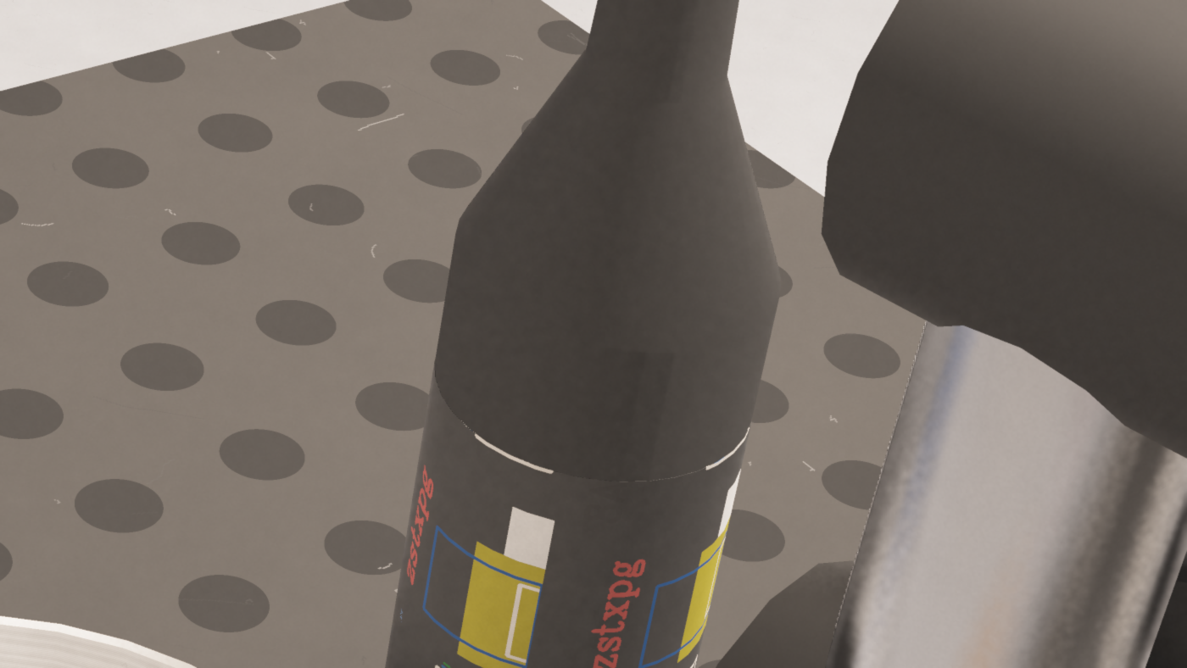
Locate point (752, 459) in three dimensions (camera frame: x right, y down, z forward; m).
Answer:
(0.049, 0.039, 1.047)

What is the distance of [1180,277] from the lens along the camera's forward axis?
1.701 ft

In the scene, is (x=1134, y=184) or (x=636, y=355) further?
(x=636, y=355)

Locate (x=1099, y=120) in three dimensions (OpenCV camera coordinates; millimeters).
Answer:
(79, -33, 526)

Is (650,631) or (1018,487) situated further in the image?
(650,631)

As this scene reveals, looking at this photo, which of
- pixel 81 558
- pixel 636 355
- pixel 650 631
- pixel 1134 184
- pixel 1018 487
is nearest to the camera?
pixel 1134 184

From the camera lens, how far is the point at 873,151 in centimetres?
54.5

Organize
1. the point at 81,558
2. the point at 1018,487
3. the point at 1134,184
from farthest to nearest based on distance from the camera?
the point at 81,558
the point at 1018,487
the point at 1134,184

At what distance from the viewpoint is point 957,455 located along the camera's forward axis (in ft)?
1.848

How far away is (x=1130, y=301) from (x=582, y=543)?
272 millimetres

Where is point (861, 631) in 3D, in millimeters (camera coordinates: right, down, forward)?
(47, 52, 590)

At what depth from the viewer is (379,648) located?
94.2cm

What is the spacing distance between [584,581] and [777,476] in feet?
0.871

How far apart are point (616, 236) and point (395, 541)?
0.262 metres

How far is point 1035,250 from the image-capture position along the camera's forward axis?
1.744 ft

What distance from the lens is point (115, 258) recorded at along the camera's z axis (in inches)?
42.64

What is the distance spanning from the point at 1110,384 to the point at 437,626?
302 mm

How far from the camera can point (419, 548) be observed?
807mm

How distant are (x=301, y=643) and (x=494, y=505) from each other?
0.579 ft

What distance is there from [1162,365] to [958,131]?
0.049m

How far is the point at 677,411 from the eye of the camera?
2.495ft

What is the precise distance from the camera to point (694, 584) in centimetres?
80.2
